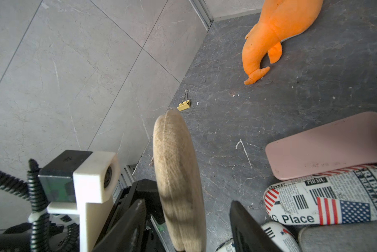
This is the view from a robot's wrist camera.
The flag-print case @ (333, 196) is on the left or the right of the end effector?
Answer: right
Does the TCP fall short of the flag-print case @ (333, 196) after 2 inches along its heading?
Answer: Yes.
